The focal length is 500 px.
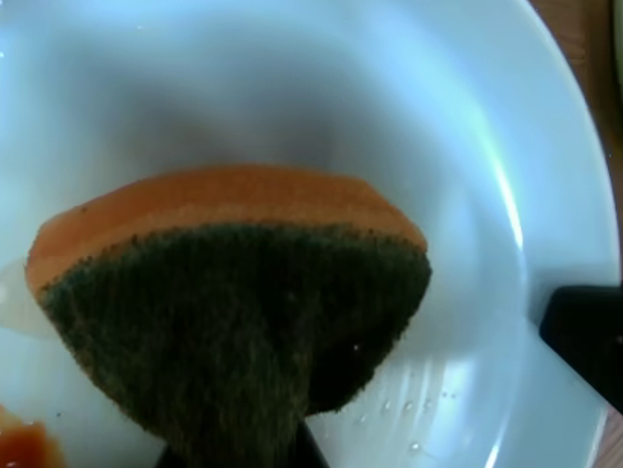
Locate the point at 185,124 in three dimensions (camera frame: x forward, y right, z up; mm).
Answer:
(94, -25, 21)

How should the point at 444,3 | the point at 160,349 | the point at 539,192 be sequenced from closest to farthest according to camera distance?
the point at 160,349 < the point at 444,3 < the point at 539,192

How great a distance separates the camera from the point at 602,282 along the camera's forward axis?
12.8 cm

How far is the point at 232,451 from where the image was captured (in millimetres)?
66

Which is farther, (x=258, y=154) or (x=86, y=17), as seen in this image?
(x=258, y=154)

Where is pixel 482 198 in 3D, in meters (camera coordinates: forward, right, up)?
(0.126, 0.041, 0.008)

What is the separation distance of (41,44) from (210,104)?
0.032 meters

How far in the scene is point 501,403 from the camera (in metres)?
0.143

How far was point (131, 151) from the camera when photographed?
0.089 metres

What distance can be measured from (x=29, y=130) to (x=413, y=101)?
8.0 cm

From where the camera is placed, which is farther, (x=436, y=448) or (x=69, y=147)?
(x=436, y=448)

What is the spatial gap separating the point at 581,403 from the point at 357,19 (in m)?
0.111

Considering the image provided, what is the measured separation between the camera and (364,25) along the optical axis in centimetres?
10.4

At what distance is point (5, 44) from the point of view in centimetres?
7.2

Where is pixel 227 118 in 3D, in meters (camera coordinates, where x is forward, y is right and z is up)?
(0.099, -0.017, 0.023)

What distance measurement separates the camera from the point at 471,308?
0.136 m

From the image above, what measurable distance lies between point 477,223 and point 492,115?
0.089ft

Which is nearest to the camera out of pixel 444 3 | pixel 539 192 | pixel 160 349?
pixel 160 349

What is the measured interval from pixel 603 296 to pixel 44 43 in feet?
0.415

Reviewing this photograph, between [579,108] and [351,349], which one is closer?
[351,349]

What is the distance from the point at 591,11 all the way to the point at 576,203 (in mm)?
136

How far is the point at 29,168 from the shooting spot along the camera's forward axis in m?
0.079

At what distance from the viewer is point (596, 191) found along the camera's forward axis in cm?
12.3
